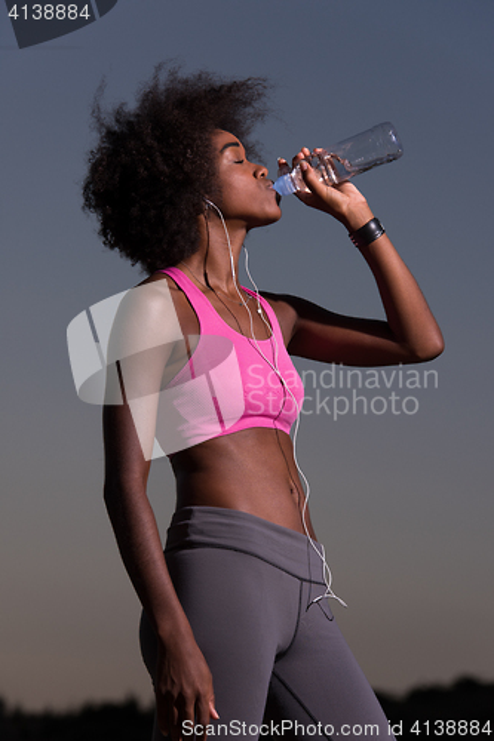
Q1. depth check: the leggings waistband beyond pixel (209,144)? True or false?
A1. False.

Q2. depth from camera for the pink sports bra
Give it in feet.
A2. 6.2

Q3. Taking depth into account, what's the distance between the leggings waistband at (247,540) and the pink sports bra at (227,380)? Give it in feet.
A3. 0.9

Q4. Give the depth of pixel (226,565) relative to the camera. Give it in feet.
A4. 5.8

